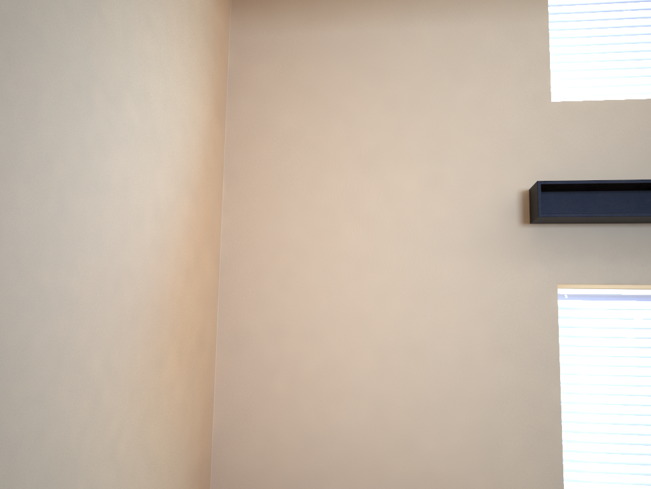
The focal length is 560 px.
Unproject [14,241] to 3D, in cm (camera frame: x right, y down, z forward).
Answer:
(-93, -5, 168)

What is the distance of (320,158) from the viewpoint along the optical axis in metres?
3.66

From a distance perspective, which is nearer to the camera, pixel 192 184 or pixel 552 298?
pixel 192 184

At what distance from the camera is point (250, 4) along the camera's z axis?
385 centimetres

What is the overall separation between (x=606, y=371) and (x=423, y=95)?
212 cm

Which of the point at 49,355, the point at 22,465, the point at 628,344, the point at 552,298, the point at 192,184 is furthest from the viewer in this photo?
the point at 628,344

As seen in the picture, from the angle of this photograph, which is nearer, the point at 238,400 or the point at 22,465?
the point at 22,465

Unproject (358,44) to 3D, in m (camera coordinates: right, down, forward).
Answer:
(0.22, -1.41, 3.72)

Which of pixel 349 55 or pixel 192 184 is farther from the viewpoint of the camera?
pixel 349 55

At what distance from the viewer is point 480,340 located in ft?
11.1

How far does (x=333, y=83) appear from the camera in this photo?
371cm

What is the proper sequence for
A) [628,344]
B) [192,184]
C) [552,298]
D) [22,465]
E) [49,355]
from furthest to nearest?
1. [628,344]
2. [552,298]
3. [192,184]
4. [49,355]
5. [22,465]

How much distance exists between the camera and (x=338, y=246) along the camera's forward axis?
357 centimetres

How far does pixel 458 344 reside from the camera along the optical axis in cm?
340

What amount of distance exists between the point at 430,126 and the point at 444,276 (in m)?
0.96

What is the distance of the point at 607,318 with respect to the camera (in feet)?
11.9

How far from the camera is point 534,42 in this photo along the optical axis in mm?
3578

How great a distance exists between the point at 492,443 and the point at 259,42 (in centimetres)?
296

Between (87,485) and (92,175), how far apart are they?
3.77 feet

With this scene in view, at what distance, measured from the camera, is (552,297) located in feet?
11.1

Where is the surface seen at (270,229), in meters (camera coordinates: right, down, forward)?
(-0.35, -0.19, 3.64)

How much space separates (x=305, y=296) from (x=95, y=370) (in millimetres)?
1613

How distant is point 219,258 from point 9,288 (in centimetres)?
200
